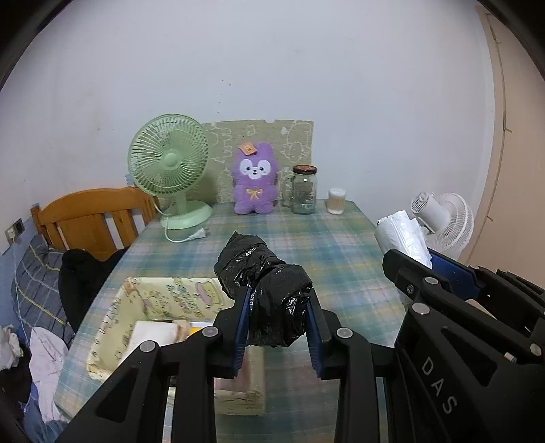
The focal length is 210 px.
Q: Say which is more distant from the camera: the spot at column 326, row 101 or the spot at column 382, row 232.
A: It would be the spot at column 326, row 101.
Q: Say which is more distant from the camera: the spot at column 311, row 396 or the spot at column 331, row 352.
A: It would be the spot at column 311, row 396.
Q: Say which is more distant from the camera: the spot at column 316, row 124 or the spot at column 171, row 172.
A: It would be the spot at column 316, row 124.
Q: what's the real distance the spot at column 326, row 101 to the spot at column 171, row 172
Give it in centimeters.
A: Roughly 51.4 centimeters.
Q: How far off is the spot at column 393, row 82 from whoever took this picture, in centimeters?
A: 50.5 centimeters from the camera.
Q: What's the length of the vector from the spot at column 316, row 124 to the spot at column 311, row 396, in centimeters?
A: Straight line: 69.8 centimeters.
